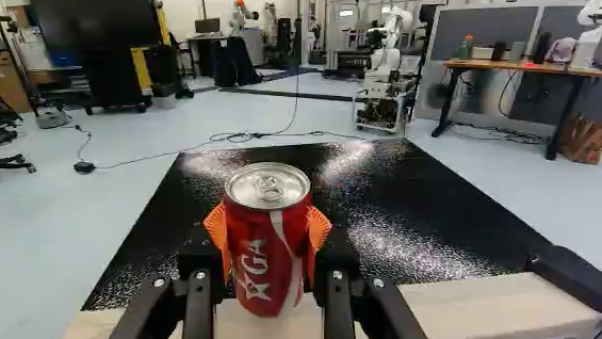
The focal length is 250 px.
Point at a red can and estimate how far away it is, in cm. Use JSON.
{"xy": [266, 202], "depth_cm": 15.4}
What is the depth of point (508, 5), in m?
2.252
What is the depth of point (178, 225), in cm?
32.5
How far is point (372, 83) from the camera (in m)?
2.659
